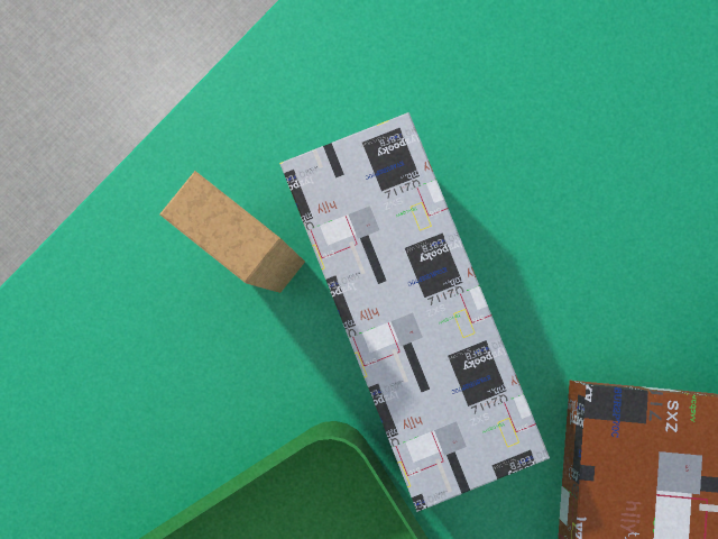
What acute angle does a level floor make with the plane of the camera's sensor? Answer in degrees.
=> 4
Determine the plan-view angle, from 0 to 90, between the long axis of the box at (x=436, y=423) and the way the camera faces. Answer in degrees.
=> 18
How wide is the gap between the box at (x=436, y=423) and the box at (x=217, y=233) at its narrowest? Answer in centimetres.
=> 0.9
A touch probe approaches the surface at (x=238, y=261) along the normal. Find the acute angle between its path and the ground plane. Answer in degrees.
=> 90
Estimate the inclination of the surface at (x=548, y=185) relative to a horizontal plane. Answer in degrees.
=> 0
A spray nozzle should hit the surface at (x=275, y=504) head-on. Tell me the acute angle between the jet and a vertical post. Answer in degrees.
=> 0
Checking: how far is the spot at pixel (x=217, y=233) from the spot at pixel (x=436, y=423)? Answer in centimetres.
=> 14.1
